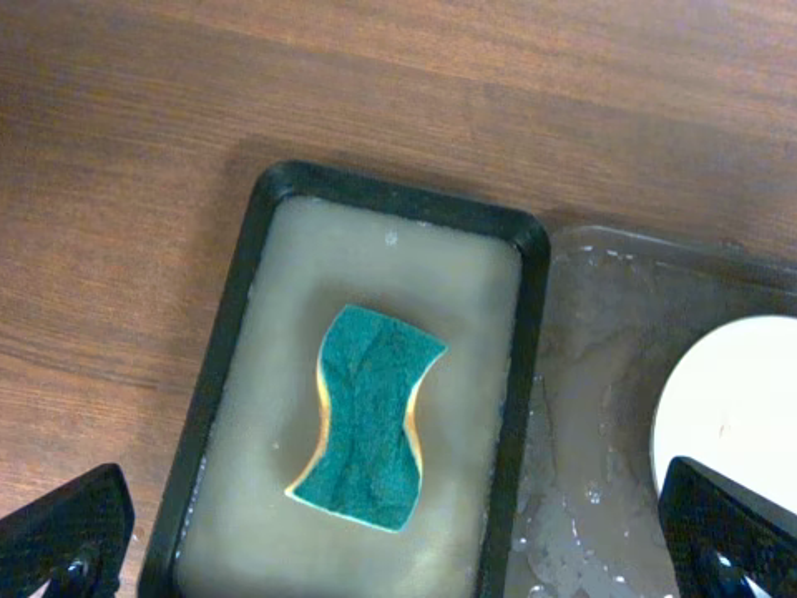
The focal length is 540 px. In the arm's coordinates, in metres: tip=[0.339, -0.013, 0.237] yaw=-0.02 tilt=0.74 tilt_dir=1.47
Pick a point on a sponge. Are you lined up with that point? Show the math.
Sponge: pixel (356, 482)
Where the gripper would land if lowered vertically: (366, 468)
Offset right in the image ≈ -0.006 m
Offset up in the image ≈ -0.008 m
Image right, in the arm's axes = (cos(yaw), sin(yaw)) = (cos(-0.02), sin(-0.02)) = (1.000, -0.020)
Image up, in the arm's axes = (-sin(yaw), cos(yaw)) = (0.020, 1.000)
Move = offset right × image right + offset up × image up = -0.006 × (1.000, -0.020) + (-0.008) × (0.020, 1.000) = (-0.006, -0.008) m
Goal = tip + move = (0.339, -0.013) + (-0.006, -0.008) = (0.333, -0.021) m
Length of the move = √((-0.006)² + (-0.008)²) = 0.010 m
Lined up (within 0.02 m)? 0.010 < 0.02, so yes
